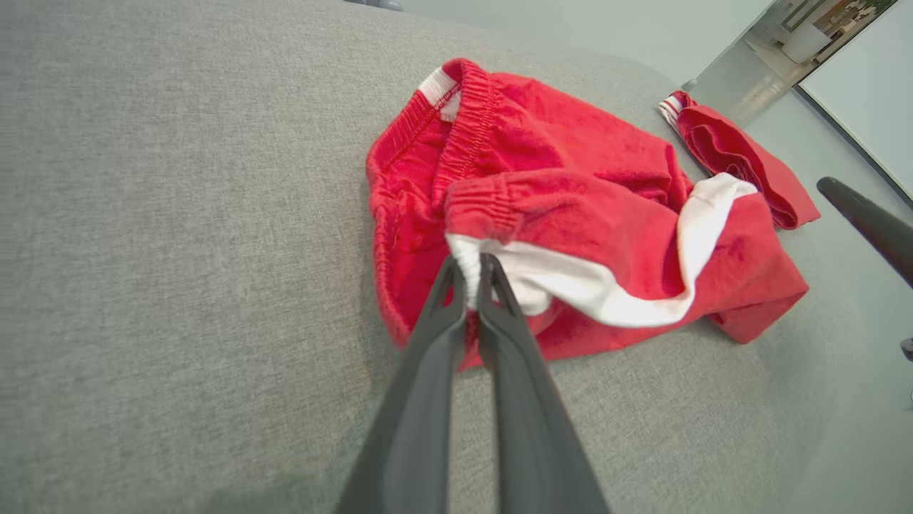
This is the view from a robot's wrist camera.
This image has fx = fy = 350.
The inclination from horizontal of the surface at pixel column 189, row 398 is 0°.
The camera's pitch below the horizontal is 53°.
